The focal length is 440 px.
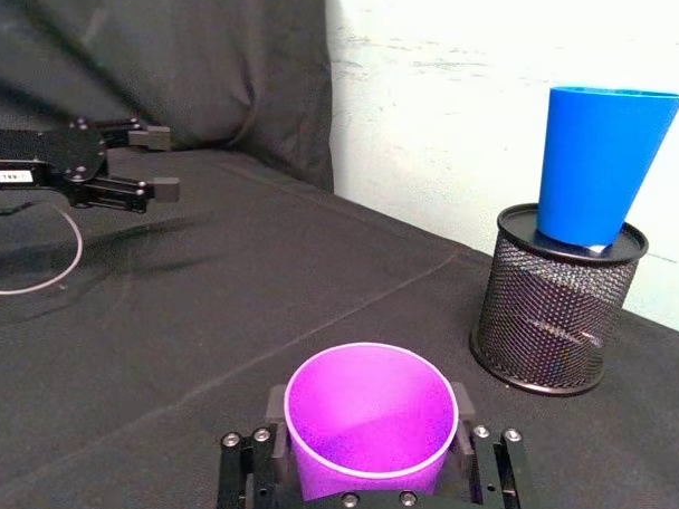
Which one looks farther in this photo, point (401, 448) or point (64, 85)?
point (64, 85)

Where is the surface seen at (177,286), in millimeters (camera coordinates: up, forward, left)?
(-28, 382, 142)

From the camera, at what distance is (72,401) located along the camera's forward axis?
259 mm

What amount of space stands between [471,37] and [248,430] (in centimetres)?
67.4

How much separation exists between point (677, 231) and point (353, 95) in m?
0.626

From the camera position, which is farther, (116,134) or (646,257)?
(646,257)

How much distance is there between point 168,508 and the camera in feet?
0.661

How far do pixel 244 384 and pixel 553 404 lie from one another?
0.193m

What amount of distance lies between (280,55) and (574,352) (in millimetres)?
674

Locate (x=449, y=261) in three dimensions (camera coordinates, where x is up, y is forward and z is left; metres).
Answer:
(-0.007, 0.440, -0.110)

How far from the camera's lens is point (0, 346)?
301mm

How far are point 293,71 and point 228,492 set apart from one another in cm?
76.2

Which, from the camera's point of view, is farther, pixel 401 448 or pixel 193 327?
pixel 193 327

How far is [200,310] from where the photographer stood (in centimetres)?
35.0

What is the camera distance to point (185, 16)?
67.1 cm

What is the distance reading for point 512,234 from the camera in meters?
0.259

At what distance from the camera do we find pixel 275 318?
1.128 feet

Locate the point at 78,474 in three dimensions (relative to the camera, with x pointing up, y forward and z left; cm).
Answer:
(-11.0, 21.5, 13.0)

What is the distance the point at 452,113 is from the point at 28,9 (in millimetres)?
641

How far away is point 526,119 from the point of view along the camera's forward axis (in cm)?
65.6

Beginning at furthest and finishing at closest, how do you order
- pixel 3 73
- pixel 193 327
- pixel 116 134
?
pixel 3 73, pixel 116 134, pixel 193 327

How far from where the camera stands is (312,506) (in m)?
0.106

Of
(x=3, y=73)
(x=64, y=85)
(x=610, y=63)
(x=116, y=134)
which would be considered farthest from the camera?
(x=64, y=85)
